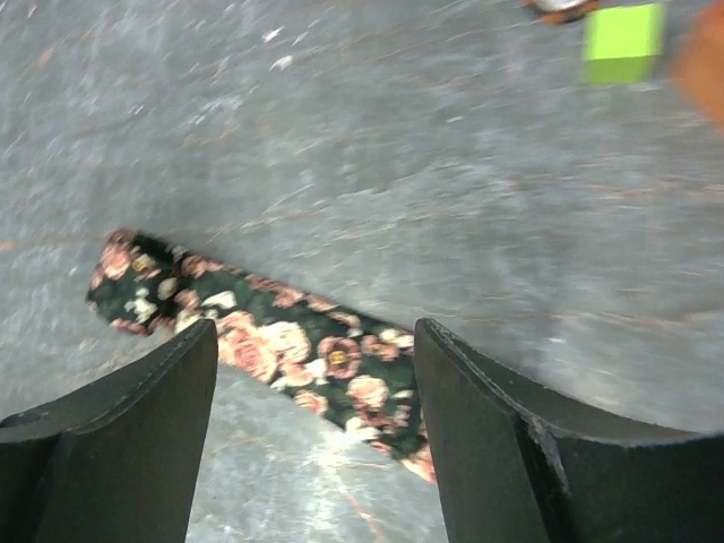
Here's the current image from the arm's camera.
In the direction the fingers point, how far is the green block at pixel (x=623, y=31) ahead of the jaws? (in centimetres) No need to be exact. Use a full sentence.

The green block at pixel (x=623, y=31) lies ahead of the gripper tips, along the gripper axis, by 14 cm.

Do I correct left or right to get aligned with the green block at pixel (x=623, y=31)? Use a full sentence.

To bring the tool in line with the green block at pixel (x=623, y=31), nudge it right.

